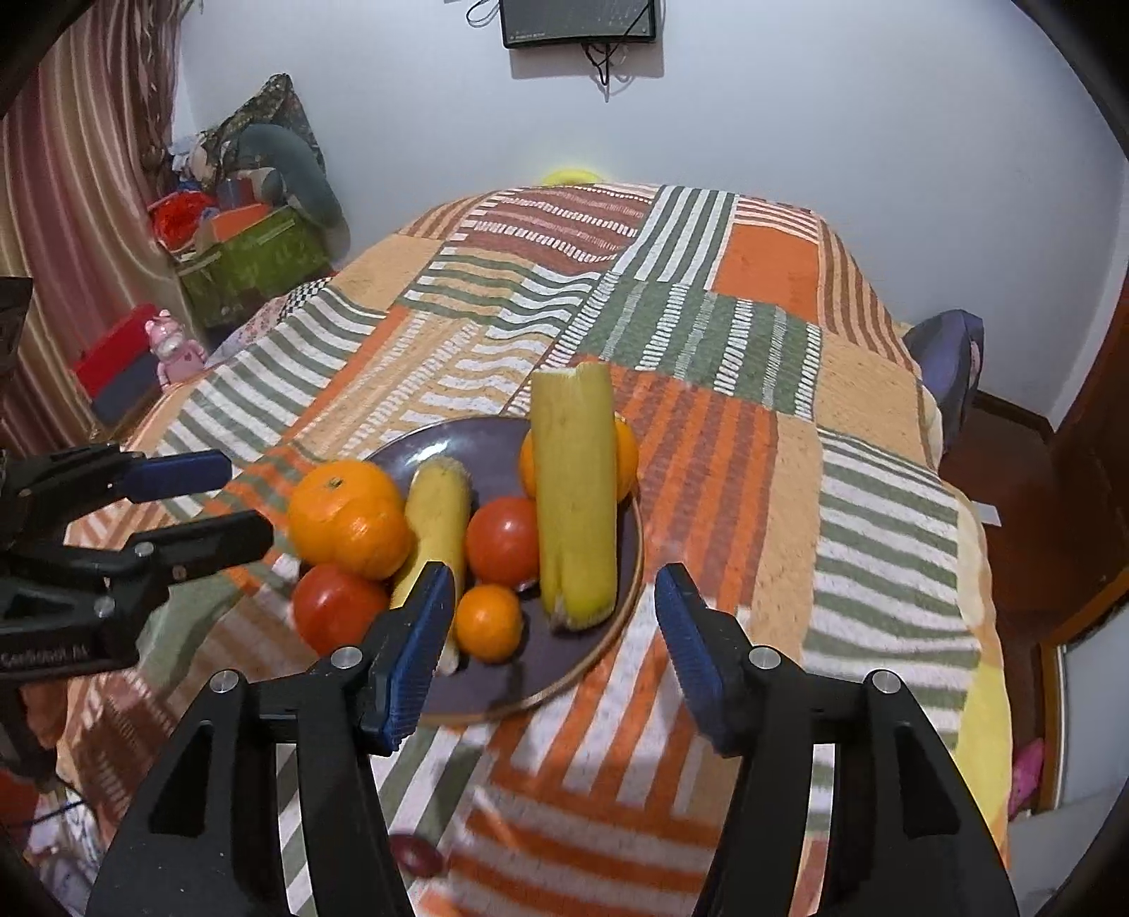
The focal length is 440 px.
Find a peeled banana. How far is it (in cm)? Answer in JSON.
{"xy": [570, 409], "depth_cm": 16.3}
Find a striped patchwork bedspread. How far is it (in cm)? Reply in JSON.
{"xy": [782, 415], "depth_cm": 30.0}
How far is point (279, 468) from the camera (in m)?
0.287
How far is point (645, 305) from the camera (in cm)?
37.5
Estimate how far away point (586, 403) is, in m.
0.164
